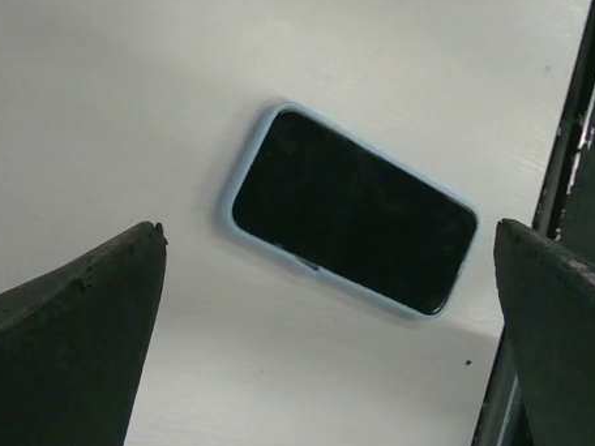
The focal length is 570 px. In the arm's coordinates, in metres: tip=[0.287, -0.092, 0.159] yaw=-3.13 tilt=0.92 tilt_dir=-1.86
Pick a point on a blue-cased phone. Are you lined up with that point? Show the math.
Blue-cased phone: at (349, 210)
Where the gripper would land if it went straight down: (224, 196)
Offset right in the image ≈ 0.068 m
Offset up in the image ≈ -0.010 m
Image right, in the arm's axes = (cos(yaw), sin(yaw)) = (cos(-3.13), sin(-3.13)) = (-1.000, -0.012)
Image up, in the arm's axes = (-sin(yaw), cos(yaw)) = (0.012, -1.000)
Move = offset right * image right + offset up * image up = 0.068 * (-1.000, -0.012) + (-0.010) * (0.012, -1.000) = (-0.068, 0.009) m
New position = tip + move = (0.287, -0.092) + (-0.068, 0.009) = (0.219, -0.083) m
Length of the move = sqrt((-0.068)^2 + 0.009^2) = 0.069 m
Lined up (within 0.02 m)? 0.069 >= 0.02, so no
